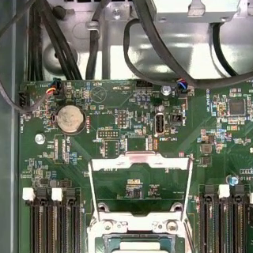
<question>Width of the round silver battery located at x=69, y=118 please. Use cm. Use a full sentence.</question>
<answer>The estimated width of the round silver battery located at x=69, y=118 is 2.1 cm.</answer>
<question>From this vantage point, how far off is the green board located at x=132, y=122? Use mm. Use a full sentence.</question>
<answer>From where the picture was taken, the green board located at x=132, y=122 is about 232 mm away.</answer>
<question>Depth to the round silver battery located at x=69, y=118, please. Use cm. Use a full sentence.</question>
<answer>The estimated depth of the round silver battery located at x=69, y=118 from the camera is 22.8 cm.</answer>
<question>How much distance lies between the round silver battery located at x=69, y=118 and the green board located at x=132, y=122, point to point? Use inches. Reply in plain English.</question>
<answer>Straight-line distance, the round silver battery located at x=69, y=118 to the green board located at x=132, y=122: 1.8 in.</answer>
